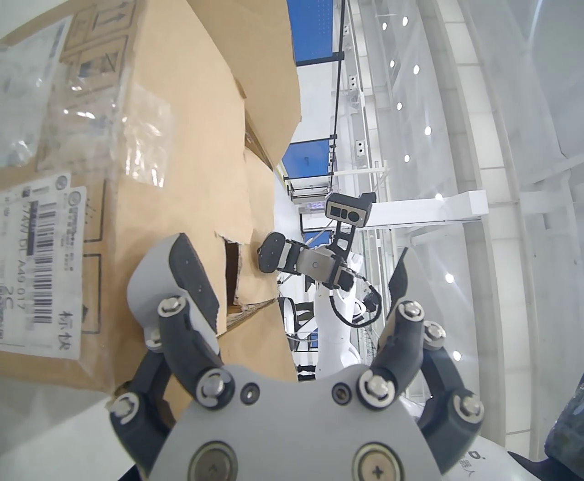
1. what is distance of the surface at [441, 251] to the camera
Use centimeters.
555.8 centimeters
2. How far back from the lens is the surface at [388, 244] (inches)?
257.1 inches
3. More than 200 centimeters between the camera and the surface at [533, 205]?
Yes
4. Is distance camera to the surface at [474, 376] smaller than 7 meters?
Yes
